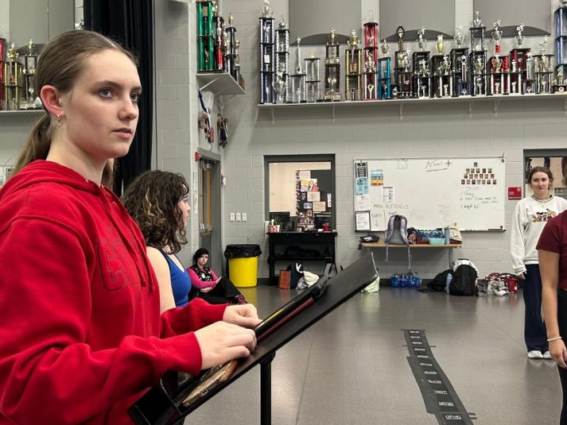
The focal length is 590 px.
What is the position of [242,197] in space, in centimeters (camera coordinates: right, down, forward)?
(-68, -25, 958)

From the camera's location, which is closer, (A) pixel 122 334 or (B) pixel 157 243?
(A) pixel 122 334

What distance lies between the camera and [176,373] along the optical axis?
1.04 metres

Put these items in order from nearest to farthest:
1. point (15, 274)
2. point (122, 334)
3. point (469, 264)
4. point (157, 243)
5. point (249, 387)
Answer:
point (15, 274) → point (122, 334) → point (157, 243) → point (249, 387) → point (469, 264)

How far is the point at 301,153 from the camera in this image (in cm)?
946

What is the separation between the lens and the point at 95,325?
0.94 metres

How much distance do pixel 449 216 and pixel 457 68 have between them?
2229 mm

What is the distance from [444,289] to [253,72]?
4.44 meters

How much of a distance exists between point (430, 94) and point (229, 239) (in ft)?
12.6

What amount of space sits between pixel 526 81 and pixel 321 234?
377 centimetres

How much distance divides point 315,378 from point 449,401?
946 millimetres

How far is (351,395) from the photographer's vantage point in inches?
153

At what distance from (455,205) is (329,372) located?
218 inches

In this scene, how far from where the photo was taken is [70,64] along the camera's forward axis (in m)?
0.98

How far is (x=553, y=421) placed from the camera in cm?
346

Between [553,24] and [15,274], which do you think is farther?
[553,24]

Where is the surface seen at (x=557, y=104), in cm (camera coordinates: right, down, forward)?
(411, -163, 913)

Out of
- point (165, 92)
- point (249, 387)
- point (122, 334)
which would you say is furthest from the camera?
point (165, 92)

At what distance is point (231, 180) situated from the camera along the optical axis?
9553 mm

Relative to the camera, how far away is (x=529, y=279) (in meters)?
4.92

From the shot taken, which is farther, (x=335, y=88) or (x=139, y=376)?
(x=335, y=88)

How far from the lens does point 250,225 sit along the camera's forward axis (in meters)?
9.58

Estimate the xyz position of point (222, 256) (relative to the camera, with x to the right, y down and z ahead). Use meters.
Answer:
(-0.98, 0.71, 9.33)
